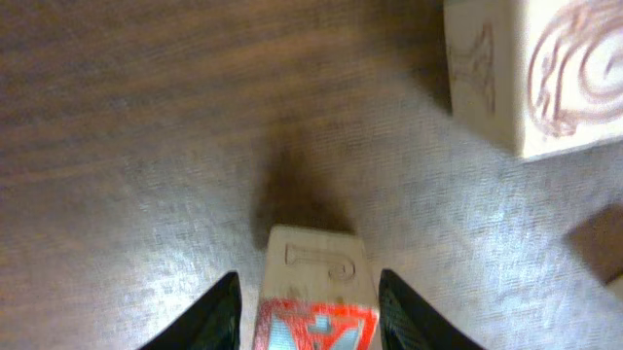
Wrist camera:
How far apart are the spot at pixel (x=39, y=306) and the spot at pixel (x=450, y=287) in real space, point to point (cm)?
15.2 centimeters
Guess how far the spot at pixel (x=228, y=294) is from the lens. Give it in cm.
8.0 centimeters
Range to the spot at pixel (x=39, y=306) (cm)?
11.7 centimeters
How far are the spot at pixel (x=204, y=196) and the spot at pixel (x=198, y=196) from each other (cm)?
0.2 centimeters
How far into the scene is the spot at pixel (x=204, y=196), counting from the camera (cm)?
9.9 centimeters
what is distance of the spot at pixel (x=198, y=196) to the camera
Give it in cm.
9.9 centimeters
